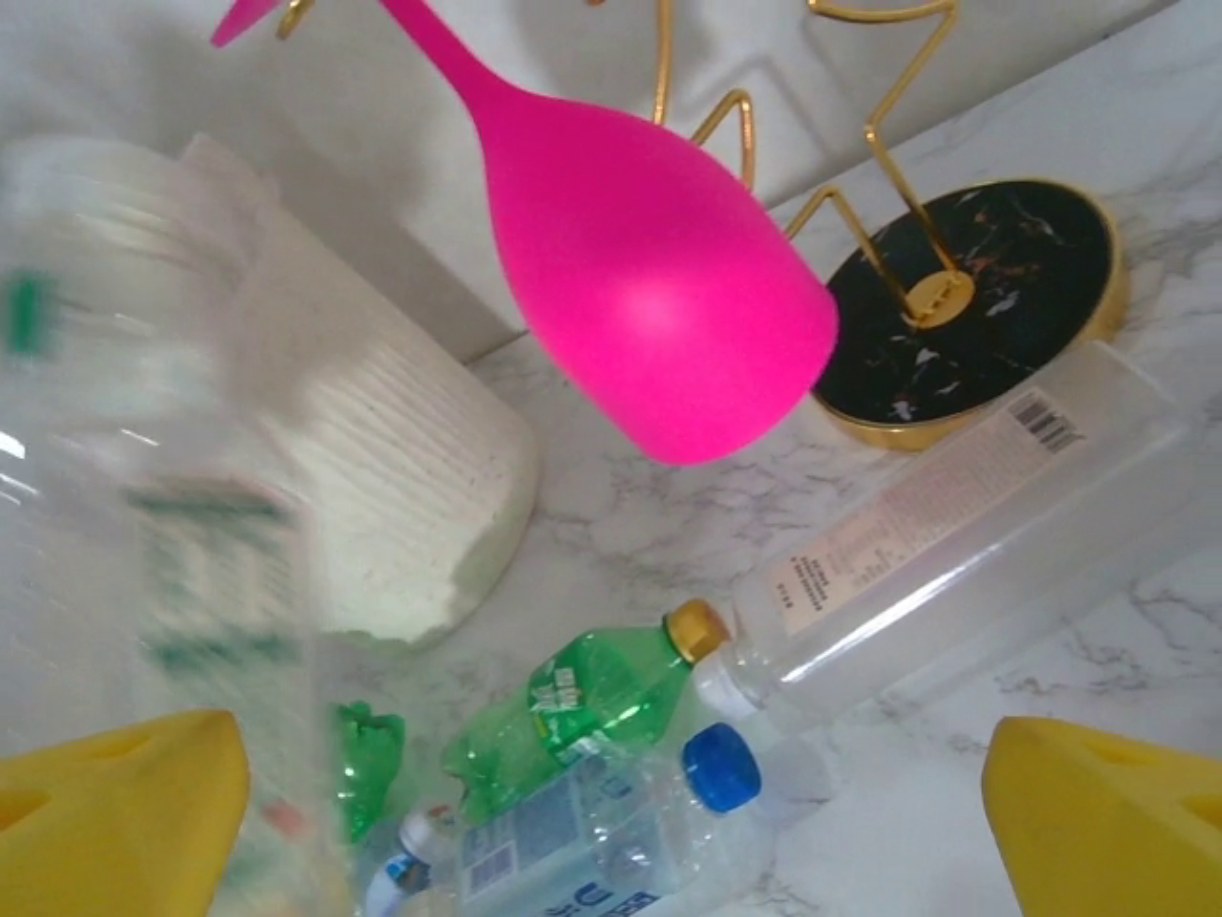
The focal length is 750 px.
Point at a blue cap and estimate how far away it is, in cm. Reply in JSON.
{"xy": [718, 763], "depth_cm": 29.7}
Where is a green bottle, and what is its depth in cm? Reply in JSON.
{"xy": [613, 686], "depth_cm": 34.1}
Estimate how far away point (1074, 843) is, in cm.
7.7
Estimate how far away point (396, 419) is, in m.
0.466
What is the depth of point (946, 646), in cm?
29.0
